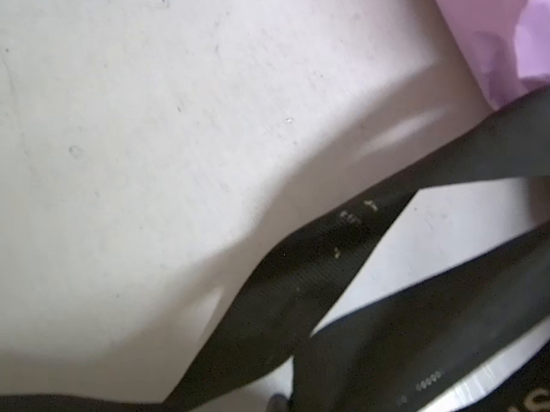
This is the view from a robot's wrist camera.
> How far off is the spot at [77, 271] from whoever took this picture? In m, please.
0.111 metres.
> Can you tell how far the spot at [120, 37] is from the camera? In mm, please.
122 millimetres.
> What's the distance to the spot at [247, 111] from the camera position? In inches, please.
4.9 inches.
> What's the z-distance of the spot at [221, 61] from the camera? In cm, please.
12.6 centimetres.
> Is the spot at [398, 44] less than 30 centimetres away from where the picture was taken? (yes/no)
Yes.
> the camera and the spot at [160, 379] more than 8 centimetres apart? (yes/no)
Yes.
